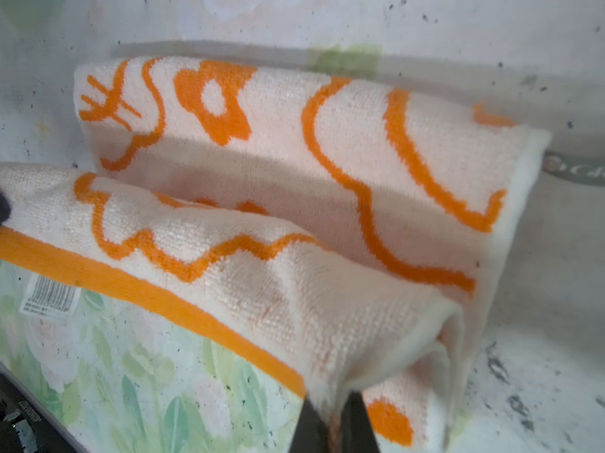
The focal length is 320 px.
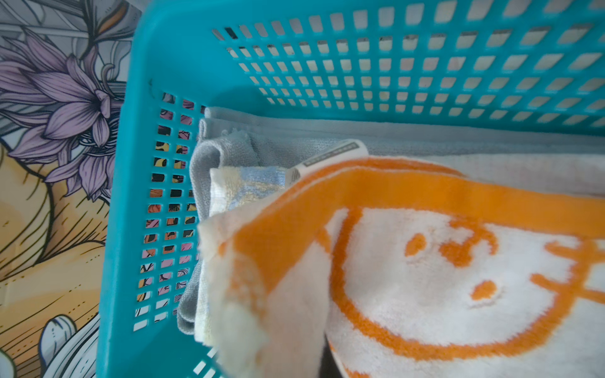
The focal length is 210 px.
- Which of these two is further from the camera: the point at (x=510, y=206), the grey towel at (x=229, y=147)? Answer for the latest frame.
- the grey towel at (x=229, y=147)
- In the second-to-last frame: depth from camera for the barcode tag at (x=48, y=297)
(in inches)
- 12.7 inches
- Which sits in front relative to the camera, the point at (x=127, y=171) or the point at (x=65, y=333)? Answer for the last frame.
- the point at (x=127, y=171)
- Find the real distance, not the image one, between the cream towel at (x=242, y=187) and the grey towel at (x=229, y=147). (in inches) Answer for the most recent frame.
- 1.1 inches
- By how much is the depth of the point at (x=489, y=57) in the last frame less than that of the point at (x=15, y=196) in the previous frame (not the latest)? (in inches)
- 3.3 inches
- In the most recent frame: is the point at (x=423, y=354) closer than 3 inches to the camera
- no
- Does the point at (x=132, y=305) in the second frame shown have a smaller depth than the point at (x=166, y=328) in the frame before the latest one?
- yes
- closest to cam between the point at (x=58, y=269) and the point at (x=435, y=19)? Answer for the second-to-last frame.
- the point at (x=435, y=19)
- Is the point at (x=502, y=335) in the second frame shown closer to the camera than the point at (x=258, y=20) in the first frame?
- yes
